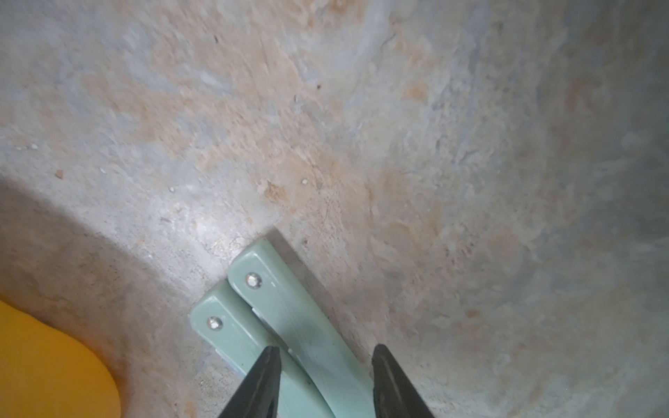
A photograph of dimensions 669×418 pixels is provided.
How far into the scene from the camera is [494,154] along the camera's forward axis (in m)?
0.086

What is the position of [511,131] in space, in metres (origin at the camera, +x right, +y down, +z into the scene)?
(0.066, -0.029, 0.083)

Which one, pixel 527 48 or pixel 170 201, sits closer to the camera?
pixel 527 48

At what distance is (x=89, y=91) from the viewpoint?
0.297ft

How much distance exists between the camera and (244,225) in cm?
9.8

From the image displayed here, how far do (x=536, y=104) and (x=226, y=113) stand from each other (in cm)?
11.1

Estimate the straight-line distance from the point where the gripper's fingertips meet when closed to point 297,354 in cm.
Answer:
1.5

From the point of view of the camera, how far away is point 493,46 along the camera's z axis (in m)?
0.078

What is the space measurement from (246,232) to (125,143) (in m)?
0.058

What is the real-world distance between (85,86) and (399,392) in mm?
149

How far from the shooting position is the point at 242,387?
0.229ft

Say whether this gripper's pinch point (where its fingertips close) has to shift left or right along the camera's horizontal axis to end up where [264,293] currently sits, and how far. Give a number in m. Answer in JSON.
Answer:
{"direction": "left", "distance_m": 0.026}

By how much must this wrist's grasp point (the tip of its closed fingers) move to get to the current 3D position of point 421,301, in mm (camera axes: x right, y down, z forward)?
(41, -18, 5)

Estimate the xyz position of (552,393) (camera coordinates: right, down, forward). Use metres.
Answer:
(0.104, 0.074, 0.107)

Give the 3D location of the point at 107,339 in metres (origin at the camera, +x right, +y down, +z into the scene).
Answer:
(-0.109, 0.056, 0.117)

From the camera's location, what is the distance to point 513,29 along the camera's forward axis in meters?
0.076

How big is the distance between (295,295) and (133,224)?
0.250 ft

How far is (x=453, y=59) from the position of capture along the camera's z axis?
0.080m

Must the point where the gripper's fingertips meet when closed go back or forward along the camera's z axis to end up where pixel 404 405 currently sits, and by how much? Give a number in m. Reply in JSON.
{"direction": "back", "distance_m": 0.032}

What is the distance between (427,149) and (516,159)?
3.2 centimetres

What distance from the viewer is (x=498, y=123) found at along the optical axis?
0.083 meters

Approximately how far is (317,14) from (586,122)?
99 millimetres

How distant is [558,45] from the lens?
0.077 meters
